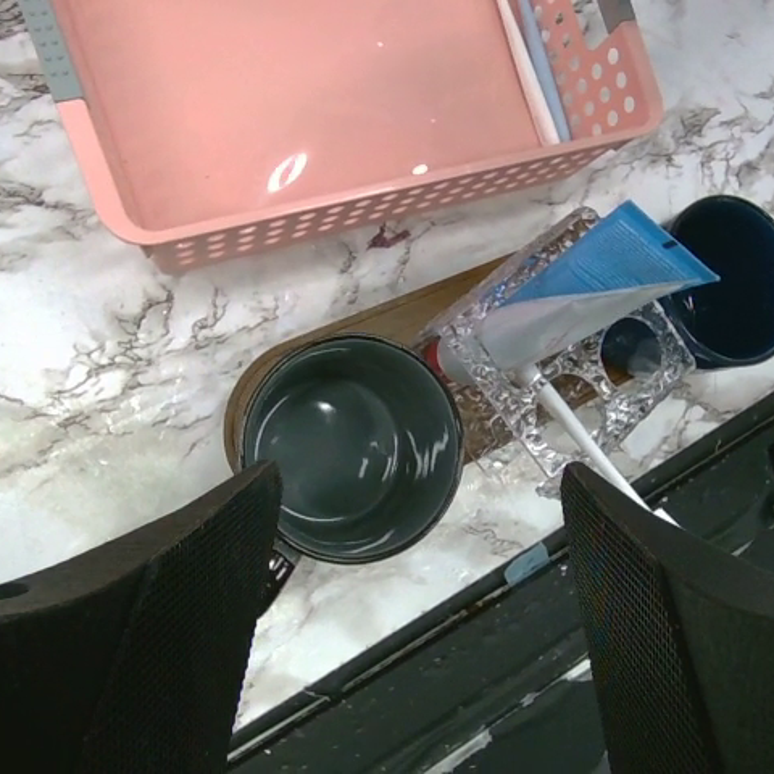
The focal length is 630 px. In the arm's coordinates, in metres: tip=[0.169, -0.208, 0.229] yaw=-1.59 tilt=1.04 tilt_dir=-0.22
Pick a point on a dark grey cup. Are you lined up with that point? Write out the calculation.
Dark grey cup: at (350, 449)
Going straight down, the gripper lands at: (317, 477)
Offset right in the picture: about 0.018 m
Offset up in the picture: about 0.015 m
Picture right, in the arm's axes = (cos(yaw), sin(yaw)) = (cos(-1.59), sin(-1.59)) = (-0.019, -1.000)
Picture up, in the arm's axes = (-sin(yaw), cos(yaw)) = (1.000, -0.019)
Move = offset right * picture right + offset up * picture up = 0.018 * (-0.019, -1.000) + 0.015 * (1.000, -0.019) = (0.015, -0.018) m
Target = tip + move = (0.169, -0.208) + (0.015, -0.018) = (0.184, -0.226) m
Length of the move = sqrt(0.015^2 + (-0.018)^2) = 0.023 m
Lined up (within 0.02 m)? 0.023 >= 0.02, so no
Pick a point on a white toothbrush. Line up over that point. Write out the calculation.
White toothbrush: at (574, 428)
Going straight down, the gripper lands at: (317, 477)
Offset right in the picture: about 0.105 m
Offset up in the picture: about 0.022 m
Picture right, in the arm's axes = (cos(yaw), sin(yaw)) = (cos(-1.59), sin(-1.59)) = (-0.019, -1.000)
Picture up, in the arm's axes = (-sin(yaw), cos(yaw)) = (1.000, -0.019)
Move = offset right * picture right + offset up * picture up = 0.105 * (-0.019, -1.000) + 0.022 * (1.000, -0.019) = (0.020, -0.105) m
Target = tip + move = (0.169, -0.208) + (0.020, -0.105) = (0.189, -0.313) m
Length of the move = sqrt(0.020^2 + (-0.105)^2) = 0.107 m
Lined up already (within 0.02 m)? 0.107 >= 0.02, so no
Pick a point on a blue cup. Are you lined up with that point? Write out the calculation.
Blue cup: at (734, 274)
Going straight down, the gripper lands at: (317, 477)
Offset right in the picture: about 0.230 m
Offset up in the picture: about 0.116 m
Picture right, in the arm's axes = (cos(yaw), sin(yaw)) = (cos(-1.59), sin(-1.59)) = (-0.019, -1.000)
Picture up, in the arm's axes = (-sin(yaw), cos(yaw)) = (1.000, -0.019)
Move = offset right * picture right + offset up * picture up = 0.230 * (-0.019, -1.000) + 0.116 * (1.000, -0.019) = (0.112, -0.232) m
Target = tip + move = (0.169, -0.208) + (0.112, -0.232) = (0.281, -0.440) m
Length of the move = sqrt(0.112^2 + (-0.232)^2) = 0.258 m
Lined up (within 0.02 m)? 0.258 >= 0.02, so no
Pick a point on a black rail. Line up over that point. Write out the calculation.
Black rail: at (460, 678)
Going straight down, the gripper lands at: (317, 477)
Offset right in the picture: about 0.092 m
Offset up in the picture: about -0.117 m
Picture right, in the arm's axes = (cos(yaw), sin(yaw)) = (cos(-1.59), sin(-1.59)) = (-0.019, -1.000)
Picture up, in the arm's axes = (-sin(yaw), cos(yaw)) = (1.000, -0.019)
Move = offset right * picture right + offset up * picture up = 0.092 * (-0.019, -1.000) + (-0.117) * (1.000, -0.019) = (-0.119, -0.090) m
Target = tip + move = (0.169, -0.208) + (-0.119, -0.090) = (0.050, -0.298) m
Length of the move = sqrt((-0.119)^2 + (-0.090)^2) = 0.149 m
Lined up already (within 0.02 m)? 0.149 >= 0.02, so no
